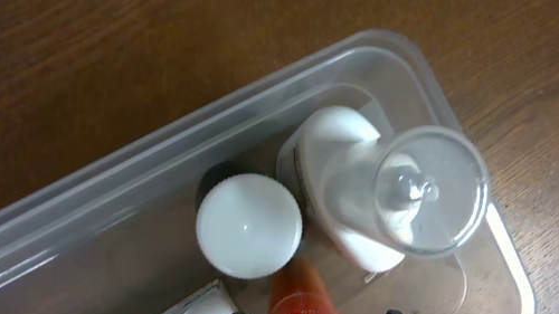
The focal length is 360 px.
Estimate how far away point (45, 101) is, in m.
0.193
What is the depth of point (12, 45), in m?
0.189
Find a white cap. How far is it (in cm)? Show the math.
Pixel: (247, 213)
Opposite edges: (211, 263), (285, 189)
Apparent size = √((285 − 211)² + (263 − 189)²) = 105 px
True size ≈ 2.9 cm
Depth = focal length × true size / apparent size = 360 × 2.9 / 105 = 9.9 cm
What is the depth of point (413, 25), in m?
0.231
